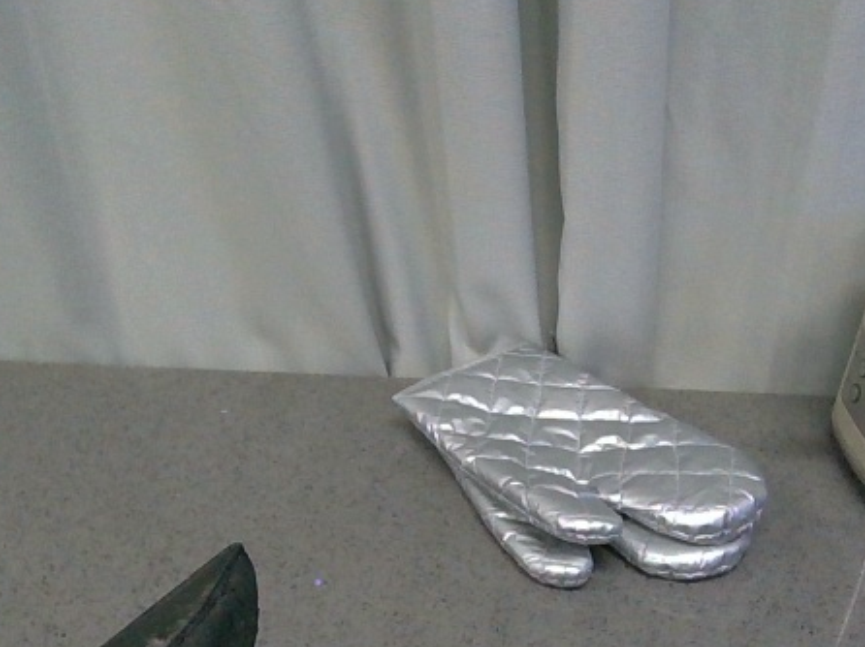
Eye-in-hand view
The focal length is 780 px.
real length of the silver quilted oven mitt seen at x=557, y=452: 278 millimetres
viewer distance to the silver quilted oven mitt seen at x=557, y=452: 561 millimetres
